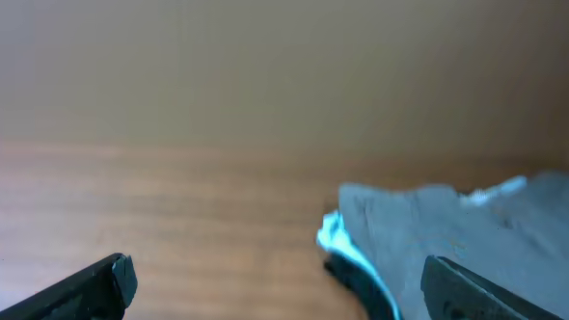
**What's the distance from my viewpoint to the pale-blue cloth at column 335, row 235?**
37.2 cm.

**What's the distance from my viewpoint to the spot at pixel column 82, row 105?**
61.3 cm.

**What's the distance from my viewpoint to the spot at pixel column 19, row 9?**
53.4 cm.

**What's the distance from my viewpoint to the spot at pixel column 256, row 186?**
51.2 cm.

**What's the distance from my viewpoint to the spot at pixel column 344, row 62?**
55.0 cm.

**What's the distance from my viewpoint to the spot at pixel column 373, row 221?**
34.7 cm.

